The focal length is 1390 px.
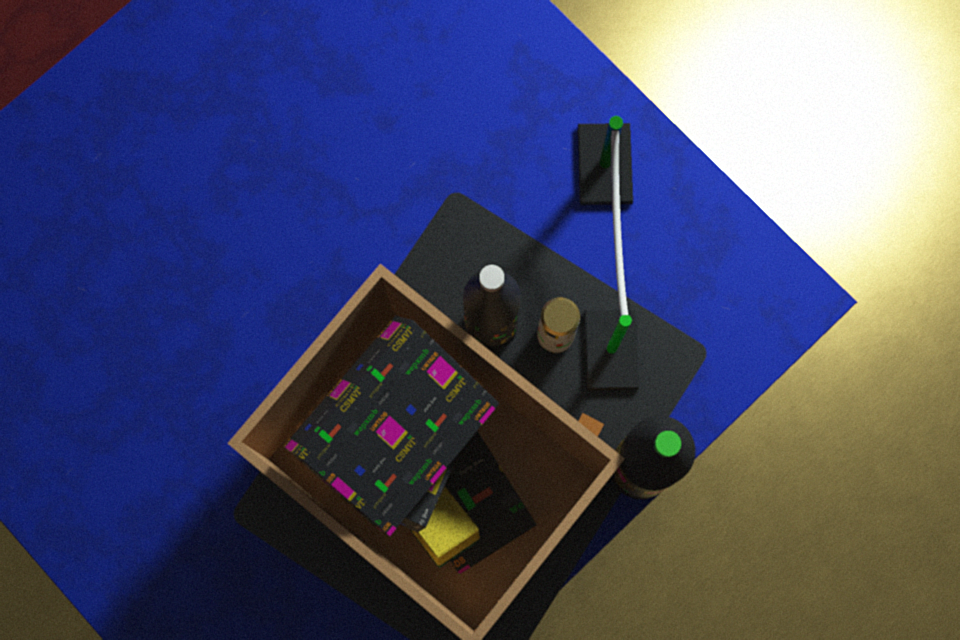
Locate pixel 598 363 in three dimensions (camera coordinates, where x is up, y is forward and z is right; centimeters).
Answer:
(-6.2, 197.2, 16.9)

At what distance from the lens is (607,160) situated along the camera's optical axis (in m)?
1.994

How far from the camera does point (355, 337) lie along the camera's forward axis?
1906 millimetres

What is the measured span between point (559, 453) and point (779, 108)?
4.111ft

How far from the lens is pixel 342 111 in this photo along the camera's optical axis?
2.067 m

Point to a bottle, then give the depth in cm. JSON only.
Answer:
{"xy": [492, 307], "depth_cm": 177.7}

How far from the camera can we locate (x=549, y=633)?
2.697 metres

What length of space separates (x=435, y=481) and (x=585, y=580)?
101.0 centimetres

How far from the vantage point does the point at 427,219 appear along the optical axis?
2.033m

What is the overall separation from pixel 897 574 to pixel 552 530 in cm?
107.7

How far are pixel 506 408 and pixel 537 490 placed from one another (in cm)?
12.4

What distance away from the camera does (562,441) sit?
1.910 m

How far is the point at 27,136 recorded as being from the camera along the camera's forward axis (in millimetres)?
2062

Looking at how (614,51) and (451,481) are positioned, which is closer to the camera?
(451,481)

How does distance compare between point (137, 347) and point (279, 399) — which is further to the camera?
point (137, 347)

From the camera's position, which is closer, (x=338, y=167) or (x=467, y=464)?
(x=467, y=464)

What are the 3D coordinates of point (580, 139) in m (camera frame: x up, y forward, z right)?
(0.266, 2.040, 0.148)

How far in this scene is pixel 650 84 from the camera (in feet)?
9.587
